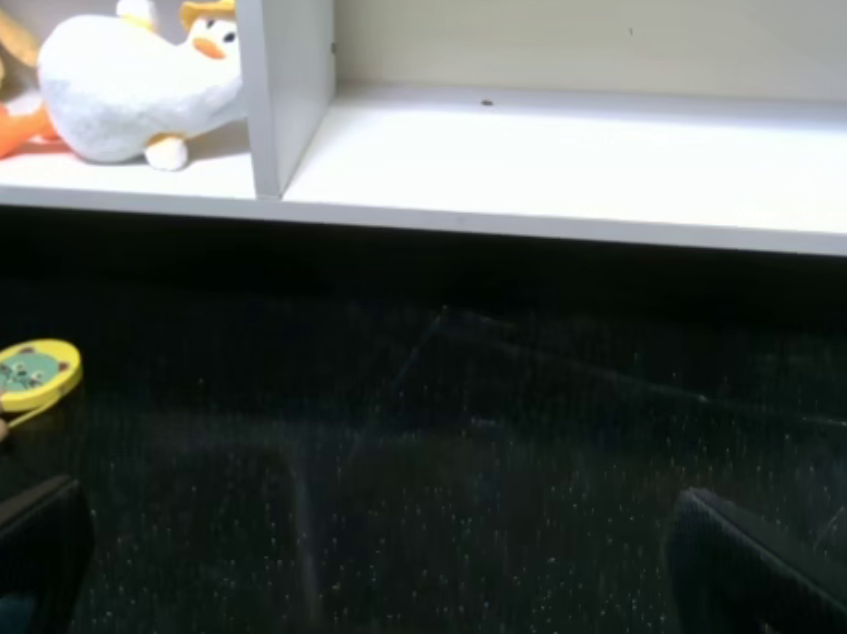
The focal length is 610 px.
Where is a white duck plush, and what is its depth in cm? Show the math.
Pixel: (143, 91)
Edges: (101, 17), (101, 161)
Apparent span = 161 - 17 = 144 px
True span ≈ 7.4 cm
Depth = focal length · true span / apparent span = 610 · 7.4 / 144 = 31.3 cm
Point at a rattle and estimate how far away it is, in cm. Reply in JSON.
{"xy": [32, 374], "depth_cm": 31.8}
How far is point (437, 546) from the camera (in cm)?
25.3
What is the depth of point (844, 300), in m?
0.394
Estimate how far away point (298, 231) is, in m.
0.456
